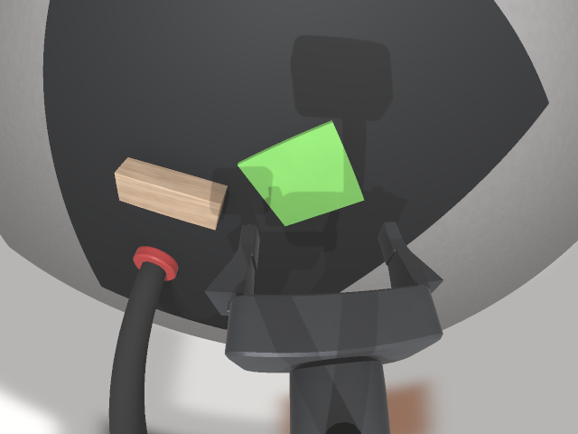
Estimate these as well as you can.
Input: Guess how far the block @ <171, 193> is from the lens.
Output: 22.3cm
Input: Guess how far the tile @ <304, 174> is from the lens.
Output: 23.8cm
Input: Guess how far the spot at pixel <506, 214> is from the lens.
Output: 124.2cm
